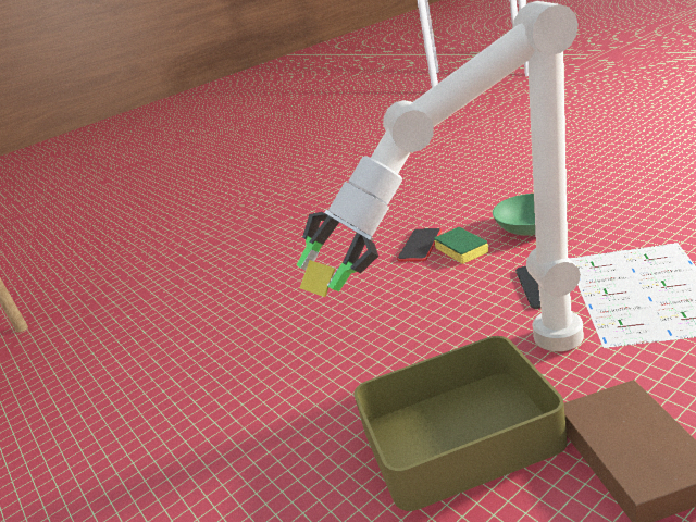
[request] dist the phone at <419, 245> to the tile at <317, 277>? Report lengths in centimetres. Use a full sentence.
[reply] The 3D distance between the phone at <419, 245> and the tile at <317, 277> comes to 55.5 centimetres.
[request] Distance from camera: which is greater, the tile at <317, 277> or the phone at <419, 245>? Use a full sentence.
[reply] Of the tile at <317, 277> and the phone at <419, 245>, the more distant from the viewpoint is the phone.
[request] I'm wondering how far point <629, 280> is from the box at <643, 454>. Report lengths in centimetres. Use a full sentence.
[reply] The straight-line distance between the box at <643, 454> and point <629, 280> is 46.4 centimetres.
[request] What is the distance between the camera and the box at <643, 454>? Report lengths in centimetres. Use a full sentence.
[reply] The distance from the camera to the box at <643, 454> is 75.7 centimetres.
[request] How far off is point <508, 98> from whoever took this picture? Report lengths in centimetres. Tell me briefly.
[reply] Point <508, 98> lies at roughly 231.3 centimetres from the camera.
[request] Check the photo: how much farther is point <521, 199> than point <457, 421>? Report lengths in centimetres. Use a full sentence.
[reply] The depth of point <521, 199> exceeds that of point <457, 421> by 52.4 centimetres.
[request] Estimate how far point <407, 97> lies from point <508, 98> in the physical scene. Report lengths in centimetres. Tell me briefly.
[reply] Straight-line distance, point <508, 98> to point <407, 97>: 49.7 centimetres.
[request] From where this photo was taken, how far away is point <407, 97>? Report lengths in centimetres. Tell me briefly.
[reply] The camera's distance to point <407, 97> comes out to 265.9 centimetres.
